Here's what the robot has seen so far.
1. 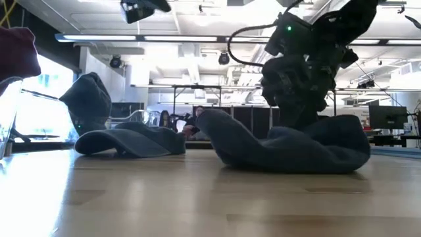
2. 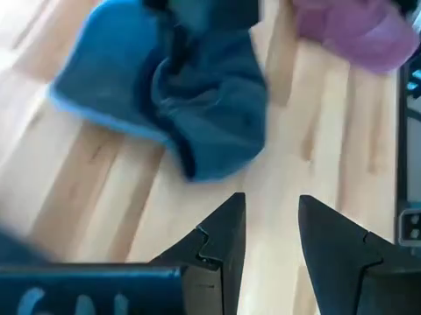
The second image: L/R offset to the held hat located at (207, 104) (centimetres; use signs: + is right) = -6.0
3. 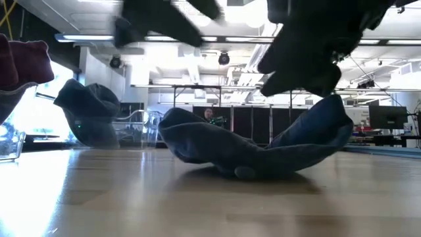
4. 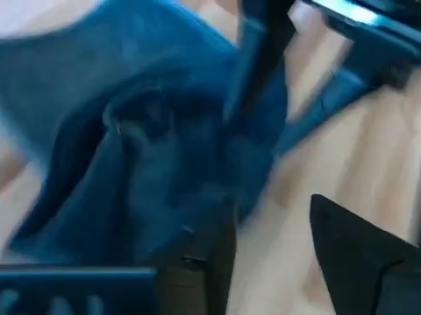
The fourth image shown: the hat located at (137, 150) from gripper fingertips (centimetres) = 13.9
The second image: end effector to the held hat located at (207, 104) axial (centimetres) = 21.0
